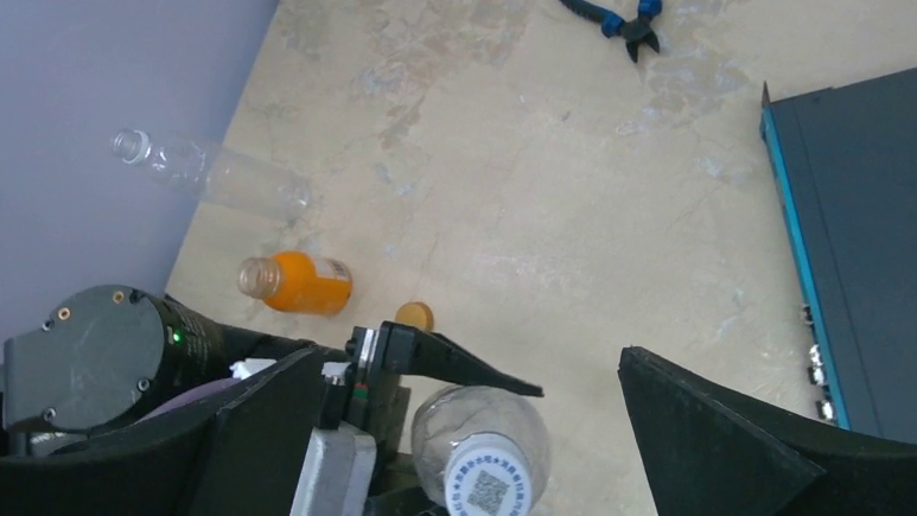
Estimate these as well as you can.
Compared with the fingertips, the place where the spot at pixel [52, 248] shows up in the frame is higher.
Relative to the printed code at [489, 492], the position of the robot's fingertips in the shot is higher.
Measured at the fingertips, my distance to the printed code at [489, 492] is 0.056 m.
